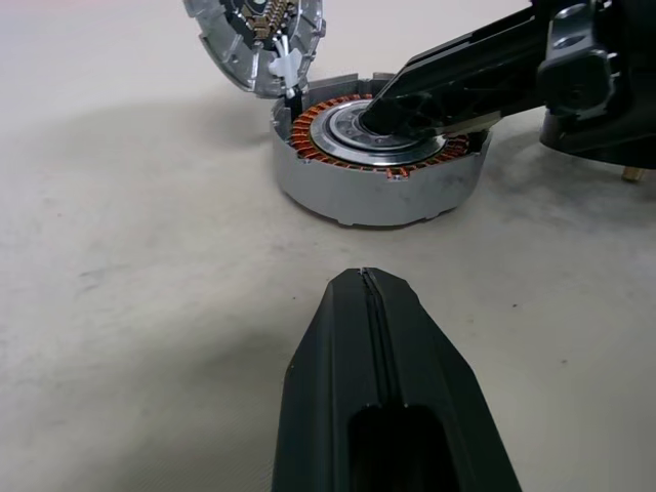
[INFO] true distance pixel [422, 171] to pixel [40, 294]: 139 millimeters.
[INFO] true distance pixel [467, 311] to pixel [556, 53]: 76 millimeters.
[INFO] pixel [40, 294] depth estimate: 137 millimeters.
[INFO] camera range to pixel [125, 186]: 182 millimeters.
[INFO] pixel [237, 167] camera distance: 192 millimeters.
[INFO] lens-to-pixel [422, 171] distance: 141 millimeters.
